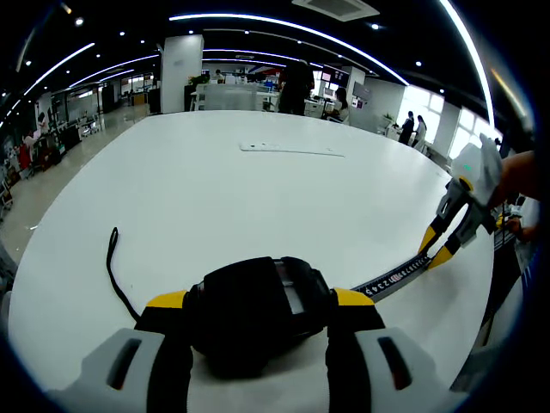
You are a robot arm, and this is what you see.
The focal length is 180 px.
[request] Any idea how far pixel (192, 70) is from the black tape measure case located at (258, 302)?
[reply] 5833 mm
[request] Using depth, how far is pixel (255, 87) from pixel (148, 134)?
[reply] 1224 mm
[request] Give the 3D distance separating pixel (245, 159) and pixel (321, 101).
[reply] 3577 mm
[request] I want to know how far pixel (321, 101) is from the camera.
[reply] 3057 mm
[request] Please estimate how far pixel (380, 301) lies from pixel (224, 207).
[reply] 221 mm
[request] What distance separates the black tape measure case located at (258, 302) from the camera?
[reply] 66 mm
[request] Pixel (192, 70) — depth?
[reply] 3716 mm
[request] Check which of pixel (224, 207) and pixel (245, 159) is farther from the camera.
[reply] pixel (245, 159)
